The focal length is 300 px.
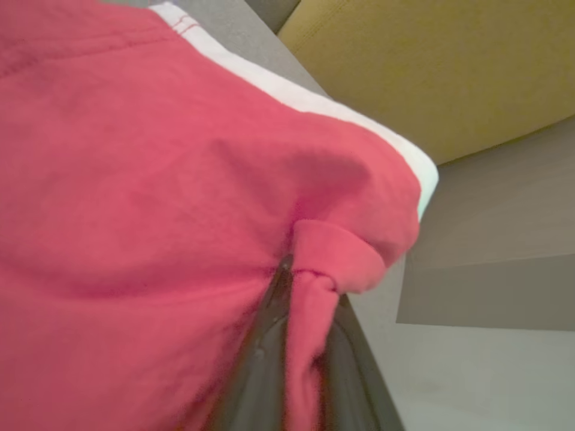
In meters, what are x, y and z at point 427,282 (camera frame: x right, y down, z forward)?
(0.208, 0.099, 0.421)

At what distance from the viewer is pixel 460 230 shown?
0.41 meters

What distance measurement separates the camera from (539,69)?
1.014ft

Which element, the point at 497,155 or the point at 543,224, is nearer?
the point at 543,224

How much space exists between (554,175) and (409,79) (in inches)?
8.60

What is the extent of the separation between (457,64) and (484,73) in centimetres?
3.2

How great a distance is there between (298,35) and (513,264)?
402 millimetres

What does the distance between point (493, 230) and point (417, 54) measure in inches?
9.39

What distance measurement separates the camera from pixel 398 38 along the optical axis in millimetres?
339

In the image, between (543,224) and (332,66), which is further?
(332,66)

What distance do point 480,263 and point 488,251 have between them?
0.02 m

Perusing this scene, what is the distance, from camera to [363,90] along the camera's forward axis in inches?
15.79

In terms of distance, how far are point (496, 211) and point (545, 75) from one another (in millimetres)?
165

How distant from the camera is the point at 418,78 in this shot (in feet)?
1.19

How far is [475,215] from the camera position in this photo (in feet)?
1.32

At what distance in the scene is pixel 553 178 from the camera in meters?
0.35

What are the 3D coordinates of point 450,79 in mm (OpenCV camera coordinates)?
(192, -160, 349)

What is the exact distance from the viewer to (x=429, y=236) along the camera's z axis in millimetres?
446

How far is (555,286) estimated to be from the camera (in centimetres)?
31.3

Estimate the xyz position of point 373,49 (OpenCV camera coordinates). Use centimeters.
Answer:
(10.2, -19.7, 35.9)
